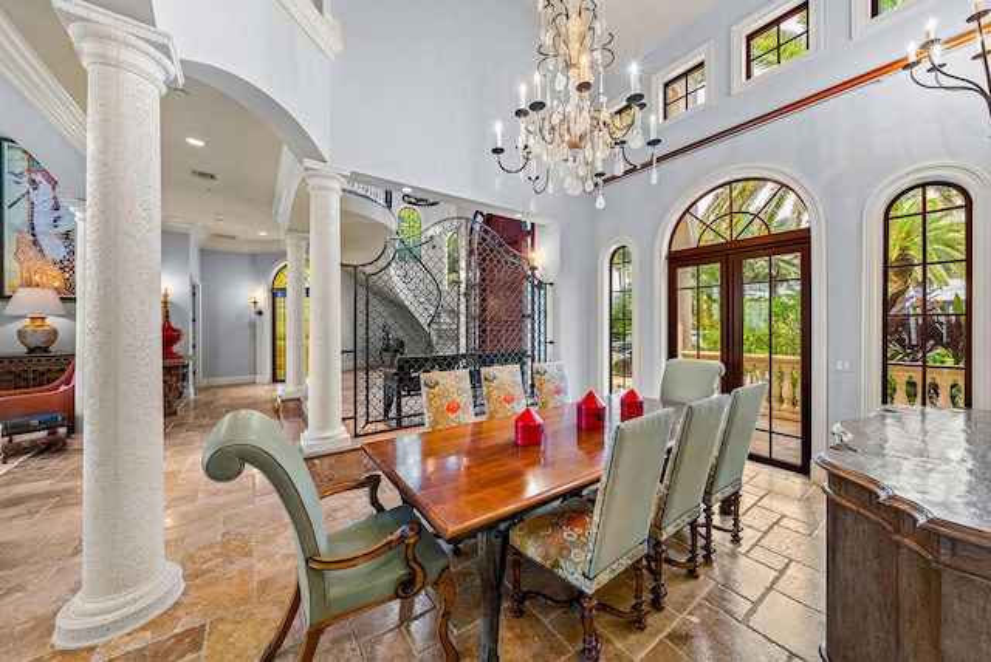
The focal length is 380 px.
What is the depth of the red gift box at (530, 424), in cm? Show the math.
Endpoints: (528, 406), (528, 446)
Real size: about 22.0 cm
Apparent size = 446 - 406 = 40 px
Depth = focal length * real size / apparent size = 380 * 22.0 / 40 = 209.0 cm
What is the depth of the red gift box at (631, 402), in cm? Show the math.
Endpoints: (631, 388), (631, 419)
Real size: about 22.6 cm
Apparent size = 419 - 388 = 31 px
Depth = focal length * real size / apparent size = 380 * 22.6 / 31 = 277.0 cm
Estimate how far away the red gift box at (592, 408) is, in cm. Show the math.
Endpoints: (591, 390), (591, 431)
Real size: about 26.4 cm
Apparent size = 431 - 390 = 41 px
Depth = focal length * real size / apparent size = 380 * 26.4 / 41 = 244.7 cm
